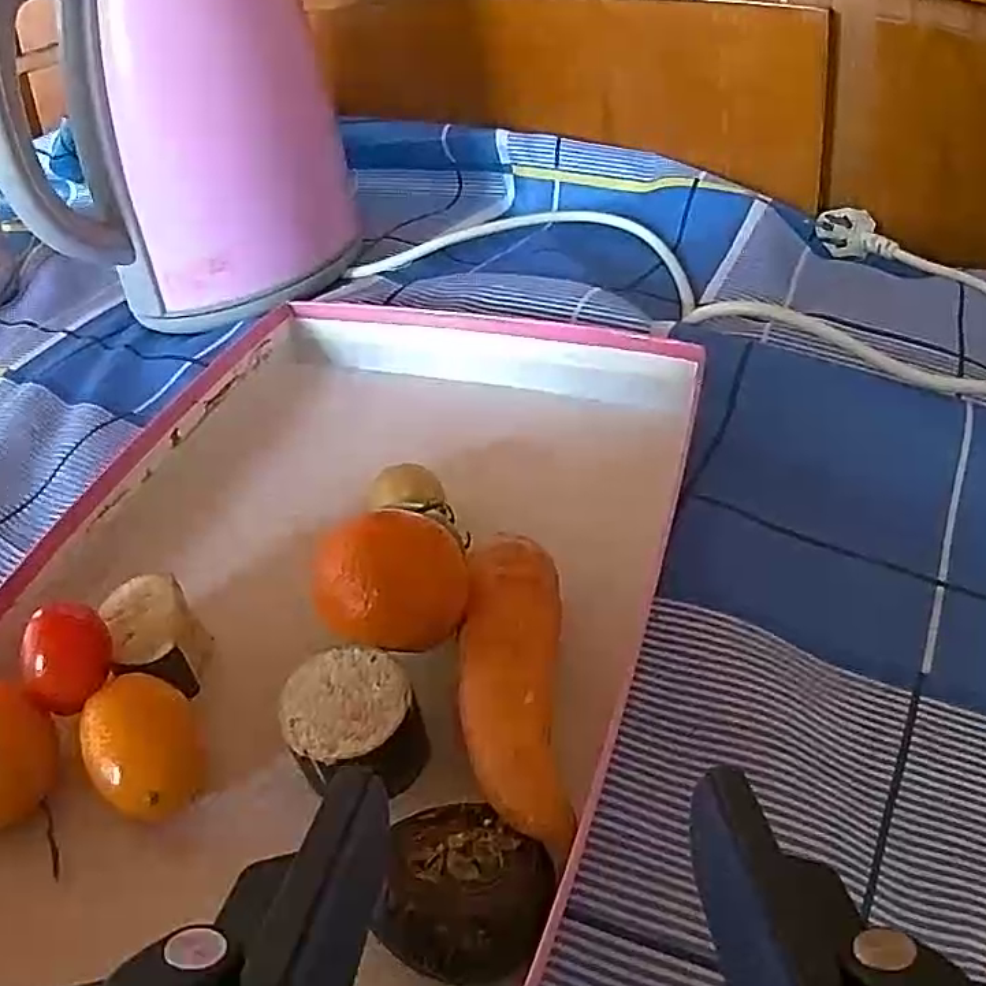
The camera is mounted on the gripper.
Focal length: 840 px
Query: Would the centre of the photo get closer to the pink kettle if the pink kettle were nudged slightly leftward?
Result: No
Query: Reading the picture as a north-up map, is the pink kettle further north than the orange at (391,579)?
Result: Yes
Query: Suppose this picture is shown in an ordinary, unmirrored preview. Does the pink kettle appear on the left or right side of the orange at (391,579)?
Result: Left
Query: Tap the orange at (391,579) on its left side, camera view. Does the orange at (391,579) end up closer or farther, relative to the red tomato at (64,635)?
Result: Farther
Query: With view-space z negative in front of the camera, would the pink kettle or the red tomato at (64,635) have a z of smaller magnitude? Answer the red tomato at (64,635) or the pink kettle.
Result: The red tomato
